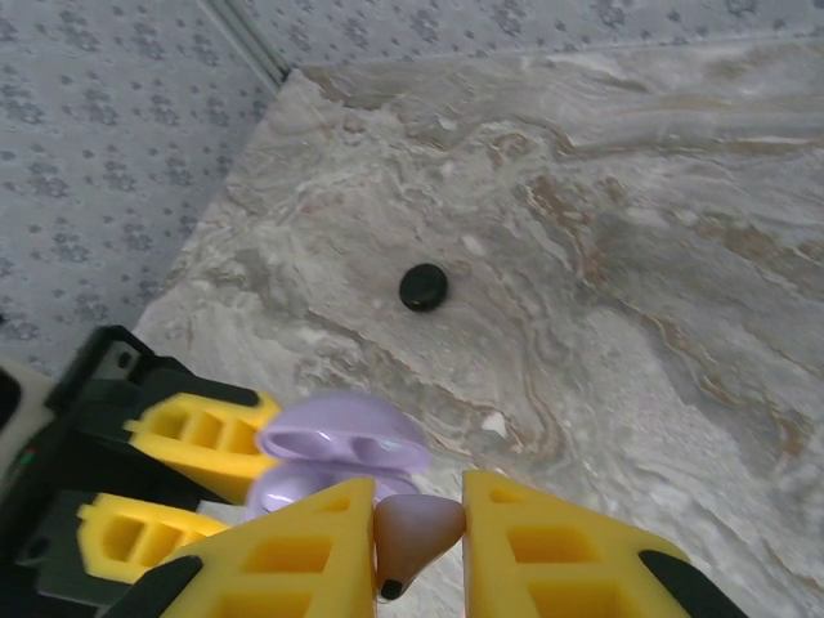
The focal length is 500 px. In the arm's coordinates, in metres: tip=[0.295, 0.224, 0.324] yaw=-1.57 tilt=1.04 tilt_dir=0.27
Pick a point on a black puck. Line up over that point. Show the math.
Black puck: pixel (425, 286)
Where the gripper would land: (419, 499)
Gap right in the image ≈ -0.117 m
Gap up in the image ≈ 0.248 m
Image right, in the arm's axes = (cos(yaw), sin(yaw)) = (cos(-1.57), sin(-1.57)) = (0.001, -1.000)
Image up, in the arm's axes = (-sin(yaw), cos(yaw)) = (1.000, 0.001)
Move = gap right · image right + gap up · image up = -0.117 · (0.001, -1.000) + 0.248 · (1.000, 0.001) = (0.248, 0.117) m
Target = tip + move = (0.295, 0.224) + (0.248, 0.117) = (0.543, 0.341) m
Length of the move = √(0.248² + 0.117²) = 0.274 m
Lined up before moving (within 0.02 m)? 0.274 ≥ 0.02, so no
